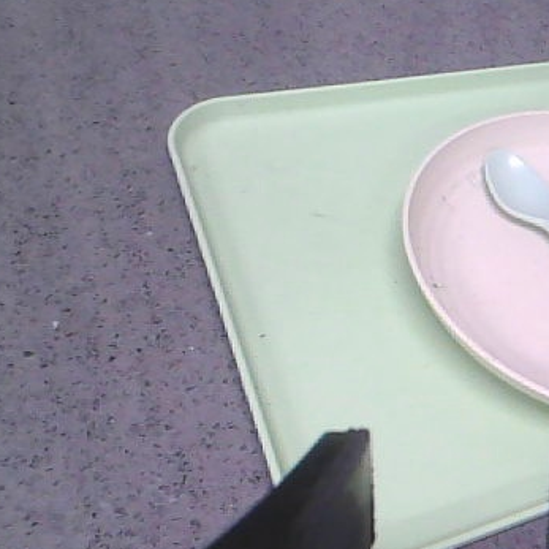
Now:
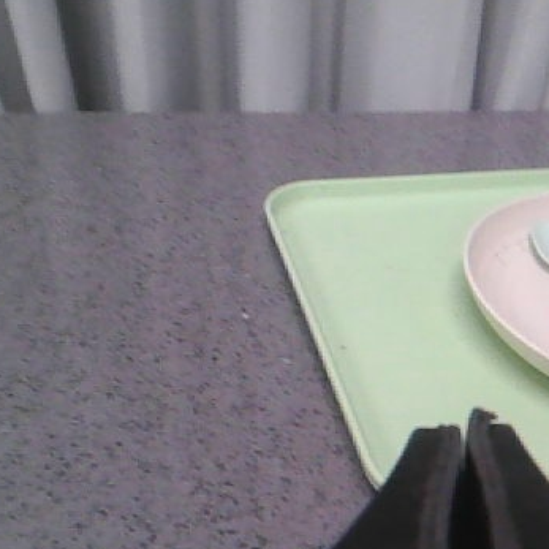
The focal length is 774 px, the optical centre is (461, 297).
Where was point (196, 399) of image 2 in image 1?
[91, 418]
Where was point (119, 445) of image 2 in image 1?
[1, 490]
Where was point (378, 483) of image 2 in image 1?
hidden
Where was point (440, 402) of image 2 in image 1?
[373, 405]
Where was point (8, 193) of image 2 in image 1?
out of view
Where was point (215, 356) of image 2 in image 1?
[113, 355]
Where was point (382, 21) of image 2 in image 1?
out of view
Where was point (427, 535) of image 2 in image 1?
on the gripper
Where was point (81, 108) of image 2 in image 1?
out of view
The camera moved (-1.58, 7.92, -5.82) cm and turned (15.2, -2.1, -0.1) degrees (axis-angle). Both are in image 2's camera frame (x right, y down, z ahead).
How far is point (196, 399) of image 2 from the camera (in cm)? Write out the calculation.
In image 1: (91, 418)
Lens distortion: small
Without the rotation = (91, 418) rotated by (-15.2, 2.1, 0.1) degrees = (97, 638)
Shift in y = 638 - 399 = 239 px
Pixels from centre = 638 - 297 = 341 px
Depth = (focal length × move down - pixels from centre × move ahead) / shift = (774 × 7.92 - 341 × (-5.82)) / 239 = (6130.08 - (-1984.62)) / 239 = 8114.7 / 239 = 34.0 cm
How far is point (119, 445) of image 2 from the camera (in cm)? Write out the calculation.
In image 1: (1, 490)
Lens distortion: small
Without the rotation = (1, 490) rotated by (-15.2, 2.1, 0.1) degrees = (-9, 721)
Shift in y = 721 - 445 = 276 px
Pixels from centre = 721 - 297 = 424 px
Depth = (focal length × move down - pixels from centre × move ahead) / shift = (774 × 7.92 - 424 × (-5.82)) / 276 = (6130.08 - (-2467.68)) / 276 = 8597.76 / 276 = 31.2 cm
